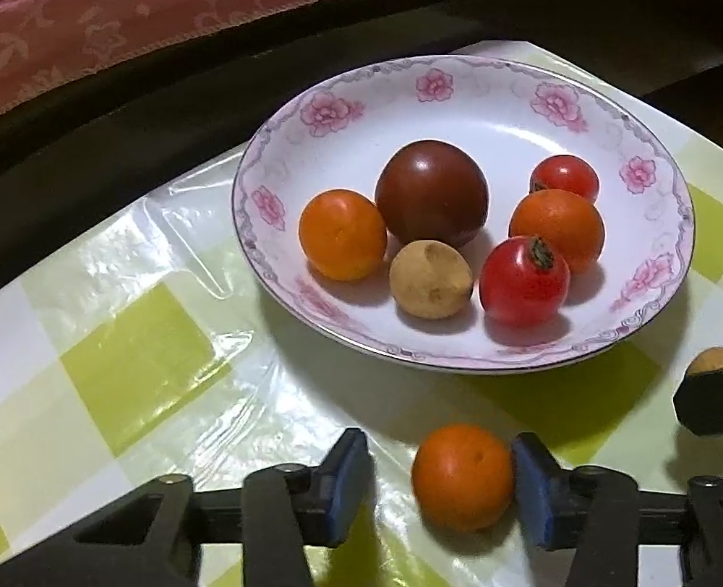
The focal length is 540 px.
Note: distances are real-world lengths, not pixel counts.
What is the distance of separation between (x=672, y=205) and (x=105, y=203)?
25.4 cm

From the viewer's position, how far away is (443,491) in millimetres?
137

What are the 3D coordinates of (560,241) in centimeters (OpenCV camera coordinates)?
(6.7, -1.8, 17.4)

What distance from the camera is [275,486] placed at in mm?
99

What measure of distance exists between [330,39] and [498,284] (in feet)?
0.579

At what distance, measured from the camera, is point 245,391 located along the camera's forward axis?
184mm

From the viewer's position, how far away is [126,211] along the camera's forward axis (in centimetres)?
23.5

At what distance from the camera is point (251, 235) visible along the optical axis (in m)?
0.188

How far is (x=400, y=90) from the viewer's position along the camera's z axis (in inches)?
10.09

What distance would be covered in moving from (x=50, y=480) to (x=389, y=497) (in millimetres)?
122

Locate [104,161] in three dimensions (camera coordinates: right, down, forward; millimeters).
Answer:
(-123, -62, 230)

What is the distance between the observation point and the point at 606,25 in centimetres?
38.8

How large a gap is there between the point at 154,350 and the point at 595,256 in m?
0.167

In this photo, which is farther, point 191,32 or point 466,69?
point 466,69

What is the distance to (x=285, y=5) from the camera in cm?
24.6

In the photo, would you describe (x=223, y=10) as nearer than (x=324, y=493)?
No

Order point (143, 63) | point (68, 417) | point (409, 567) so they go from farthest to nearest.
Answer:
point (143, 63)
point (68, 417)
point (409, 567)

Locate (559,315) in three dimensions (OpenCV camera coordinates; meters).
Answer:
(0.069, 0.007, 0.179)

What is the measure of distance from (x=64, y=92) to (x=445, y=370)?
207mm

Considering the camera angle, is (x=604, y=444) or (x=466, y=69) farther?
(x=466, y=69)

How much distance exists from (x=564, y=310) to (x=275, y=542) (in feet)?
0.461

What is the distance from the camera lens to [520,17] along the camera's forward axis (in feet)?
1.078

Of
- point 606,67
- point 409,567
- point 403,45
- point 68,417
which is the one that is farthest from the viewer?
point 606,67
